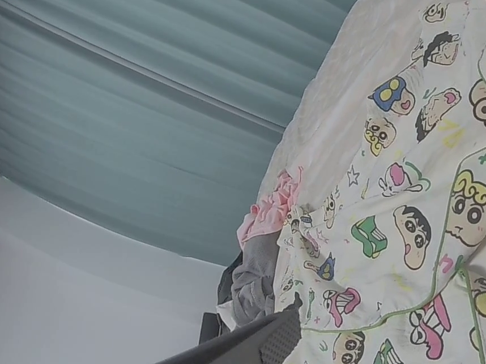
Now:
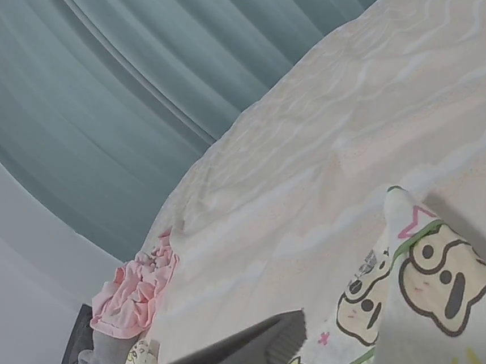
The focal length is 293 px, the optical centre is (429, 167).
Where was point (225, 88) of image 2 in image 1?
[277, 82]
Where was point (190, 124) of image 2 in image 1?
[260, 121]
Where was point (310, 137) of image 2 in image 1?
[373, 45]
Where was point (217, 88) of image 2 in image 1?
[272, 84]
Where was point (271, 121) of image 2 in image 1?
[336, 68]
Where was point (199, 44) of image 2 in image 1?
[246, 54]
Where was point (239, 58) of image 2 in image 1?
[283, 53]
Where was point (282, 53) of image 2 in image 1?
[316, 37]
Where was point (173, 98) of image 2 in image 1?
[238, 105]
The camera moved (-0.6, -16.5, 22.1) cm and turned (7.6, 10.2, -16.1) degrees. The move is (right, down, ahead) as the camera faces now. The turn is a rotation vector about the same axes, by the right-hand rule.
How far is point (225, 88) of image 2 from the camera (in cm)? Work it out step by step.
In image 1: (277, 82)
Lens distortion: too large to triangulate
Estimated depth ≈ 113.0 cm
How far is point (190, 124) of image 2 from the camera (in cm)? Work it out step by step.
In image 1: (260, 121)
Lens distortion: too large to triangulate
Estimated depth ≈ 116.3 cm
